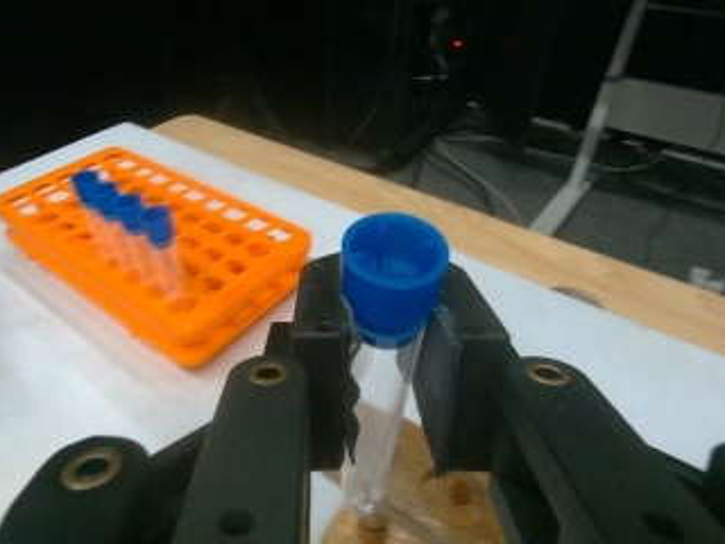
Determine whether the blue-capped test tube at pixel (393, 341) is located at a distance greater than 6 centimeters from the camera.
yes

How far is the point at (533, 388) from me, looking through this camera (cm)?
6.8

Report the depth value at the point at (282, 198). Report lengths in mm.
474

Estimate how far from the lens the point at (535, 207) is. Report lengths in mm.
1653

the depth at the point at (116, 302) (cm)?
32.2

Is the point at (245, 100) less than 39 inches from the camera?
no

